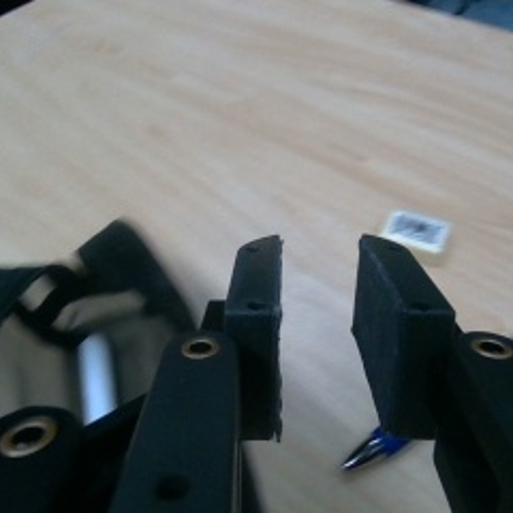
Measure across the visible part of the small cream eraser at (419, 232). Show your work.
True size ≈ 3.1 cm
Opposite edges: (390, 218), (446, 246)
Size in the image = √((446 − 390)² + (246 − 218)²) = 63 px
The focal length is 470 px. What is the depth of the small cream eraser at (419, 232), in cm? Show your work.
Depth = focal length × true size / size in the image = 470 × 3.1 / 63 = 23.1 cm
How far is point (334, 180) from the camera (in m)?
0.28
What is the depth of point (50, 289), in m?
0.21
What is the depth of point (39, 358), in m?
0.21
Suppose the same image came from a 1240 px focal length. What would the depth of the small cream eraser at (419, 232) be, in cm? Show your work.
Depth = focal length × true size / size in the image = 1240 × 3.1 / 63 = 61.0 cm
